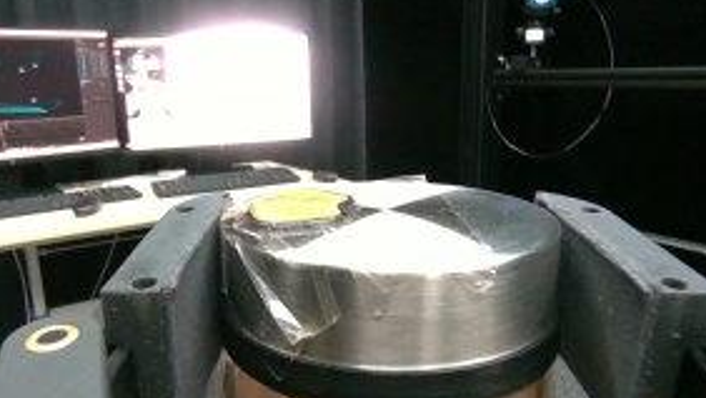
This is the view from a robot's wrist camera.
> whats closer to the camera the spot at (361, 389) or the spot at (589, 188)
the spot at (361, 389)
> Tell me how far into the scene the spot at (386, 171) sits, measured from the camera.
179.3 centimetres
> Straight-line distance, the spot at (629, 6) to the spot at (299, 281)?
127.7 centimetres
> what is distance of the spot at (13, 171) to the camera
145.1 centimetres
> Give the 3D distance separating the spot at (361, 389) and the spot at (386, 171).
172.5 centimetres
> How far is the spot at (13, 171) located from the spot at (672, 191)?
159.8 centimetres
